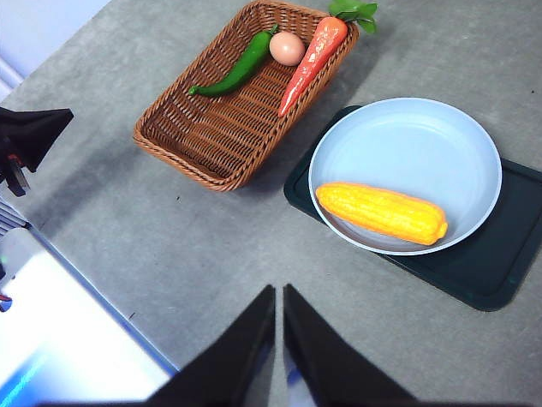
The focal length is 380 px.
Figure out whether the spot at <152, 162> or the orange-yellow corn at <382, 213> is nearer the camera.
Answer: the orange-yellow corn at <382, 213>
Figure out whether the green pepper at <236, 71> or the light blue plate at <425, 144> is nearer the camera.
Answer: the light blue plate
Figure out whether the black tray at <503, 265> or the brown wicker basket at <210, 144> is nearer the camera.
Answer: the black tray
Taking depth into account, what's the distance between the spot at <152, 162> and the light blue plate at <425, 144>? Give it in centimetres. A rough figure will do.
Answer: 37 centimetres
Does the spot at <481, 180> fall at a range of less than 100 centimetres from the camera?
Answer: yes
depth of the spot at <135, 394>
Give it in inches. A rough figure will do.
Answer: 16 inches
